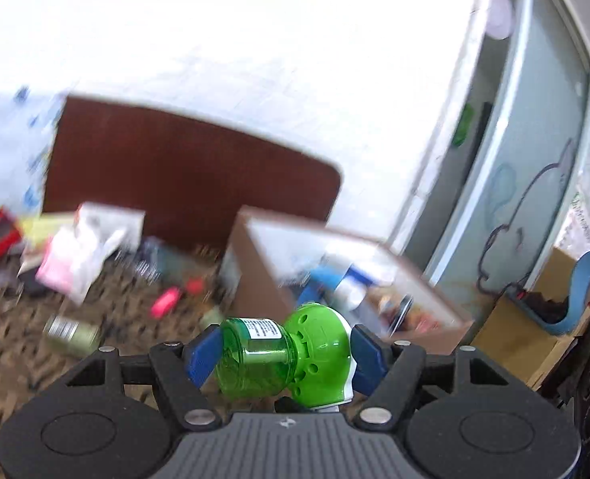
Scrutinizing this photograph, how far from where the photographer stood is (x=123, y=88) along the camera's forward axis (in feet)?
1.17

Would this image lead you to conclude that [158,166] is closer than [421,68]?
Yes

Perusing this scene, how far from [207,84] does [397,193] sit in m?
0.43

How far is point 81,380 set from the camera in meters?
0.07

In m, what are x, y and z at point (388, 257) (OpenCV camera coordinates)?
(0.172, 0.032, 0.531)

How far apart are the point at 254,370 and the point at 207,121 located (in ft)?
1.20

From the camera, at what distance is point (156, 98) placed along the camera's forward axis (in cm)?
38.3

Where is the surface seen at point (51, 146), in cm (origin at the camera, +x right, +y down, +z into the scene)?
(-36.0, -14.8, 31.9)

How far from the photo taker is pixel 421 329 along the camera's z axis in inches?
13.53

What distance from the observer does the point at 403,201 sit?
61.9 cm

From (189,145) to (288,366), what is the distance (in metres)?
0.36

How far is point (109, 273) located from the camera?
1.145 ft

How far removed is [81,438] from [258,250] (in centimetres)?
28.6

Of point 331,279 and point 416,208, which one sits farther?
point 416,208

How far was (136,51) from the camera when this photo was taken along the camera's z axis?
338mm

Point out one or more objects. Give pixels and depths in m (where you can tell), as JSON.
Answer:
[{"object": "white bag", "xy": [91, 243], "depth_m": 0.312}, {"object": "patterned table", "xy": [31, 347]}, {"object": "cardboard box", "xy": [439, 303], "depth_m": 0.416}, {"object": "small tin", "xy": [73, 333], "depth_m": 0.224}]

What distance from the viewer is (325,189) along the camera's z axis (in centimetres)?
49.5

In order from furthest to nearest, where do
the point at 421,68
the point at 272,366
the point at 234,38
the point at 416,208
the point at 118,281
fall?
the point at 416,208
the point at 421,68
the point at 234,38
the point at 118,281
the point at 272,366
